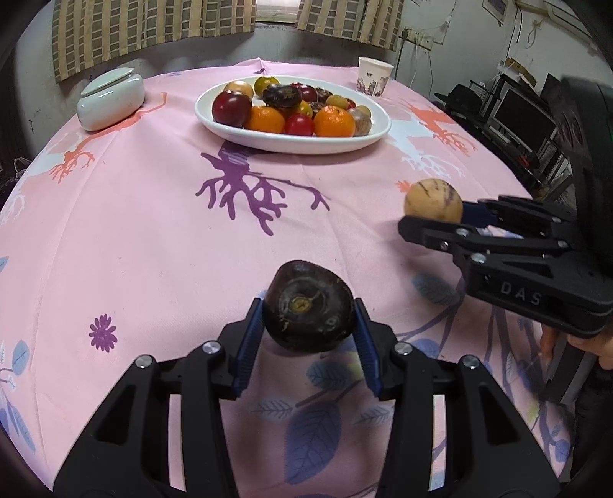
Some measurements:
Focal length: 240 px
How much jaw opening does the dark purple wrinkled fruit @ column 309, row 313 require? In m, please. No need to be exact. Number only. 0.05
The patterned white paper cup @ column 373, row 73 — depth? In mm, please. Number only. 348
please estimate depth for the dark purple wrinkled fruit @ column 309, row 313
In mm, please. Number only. 104
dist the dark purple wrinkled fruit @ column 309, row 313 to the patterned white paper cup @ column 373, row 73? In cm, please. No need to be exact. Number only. 45
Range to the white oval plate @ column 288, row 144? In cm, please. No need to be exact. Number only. 20
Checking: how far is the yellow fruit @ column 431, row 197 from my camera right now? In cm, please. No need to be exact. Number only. 13
